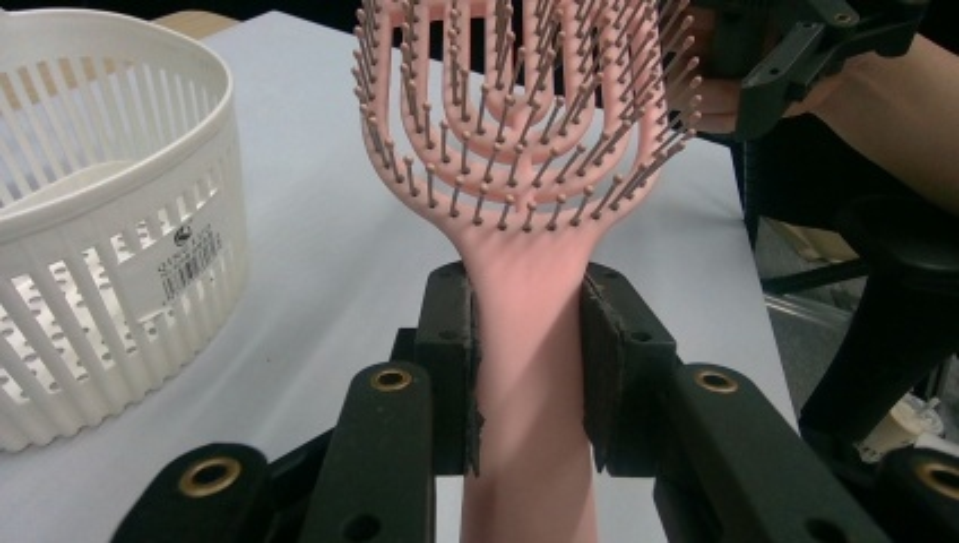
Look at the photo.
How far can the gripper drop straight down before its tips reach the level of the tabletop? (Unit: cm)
Approximately 11.8 centimetres.
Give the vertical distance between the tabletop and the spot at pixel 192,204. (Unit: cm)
Approximately 8.1 centimetres.
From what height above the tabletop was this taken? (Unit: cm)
Approximately 19.8 centimetres.
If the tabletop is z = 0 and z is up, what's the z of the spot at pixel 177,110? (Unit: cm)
Approximately 6.9 centimetres.
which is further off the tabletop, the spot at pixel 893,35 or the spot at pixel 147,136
The spot at pixel 893,35.
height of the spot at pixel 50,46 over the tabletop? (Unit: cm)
Approximately 9.2 centimetres.
